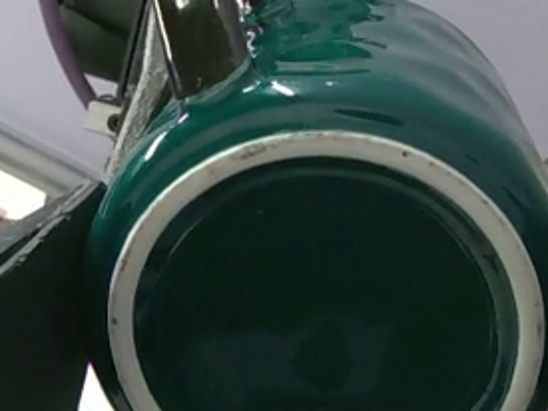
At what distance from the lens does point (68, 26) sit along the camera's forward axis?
0.316 m

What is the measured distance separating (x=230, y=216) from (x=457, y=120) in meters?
0.036

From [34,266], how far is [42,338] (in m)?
0.011

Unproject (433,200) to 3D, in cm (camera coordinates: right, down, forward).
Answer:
(2.3, -0.1, 11.4)

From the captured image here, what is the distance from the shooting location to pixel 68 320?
129mm

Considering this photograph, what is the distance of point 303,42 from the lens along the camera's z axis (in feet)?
0.437

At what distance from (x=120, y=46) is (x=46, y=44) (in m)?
0.426

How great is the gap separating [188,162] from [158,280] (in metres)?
0.019

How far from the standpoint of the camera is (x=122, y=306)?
124 millimetres

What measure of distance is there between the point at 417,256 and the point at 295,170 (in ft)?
0.074

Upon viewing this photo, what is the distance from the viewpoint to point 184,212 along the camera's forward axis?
11.8 centimetres

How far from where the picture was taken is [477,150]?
0.113 metres

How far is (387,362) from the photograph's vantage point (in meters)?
0.125

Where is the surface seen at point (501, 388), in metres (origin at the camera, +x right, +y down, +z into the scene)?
(0.036, 0.028, 0.123)

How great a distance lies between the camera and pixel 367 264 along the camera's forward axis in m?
0.120

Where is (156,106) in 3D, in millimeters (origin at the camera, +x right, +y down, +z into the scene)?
(-26, -22, 178)

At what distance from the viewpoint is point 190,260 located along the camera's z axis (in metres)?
0.121

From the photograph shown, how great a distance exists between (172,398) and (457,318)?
4.7 cm
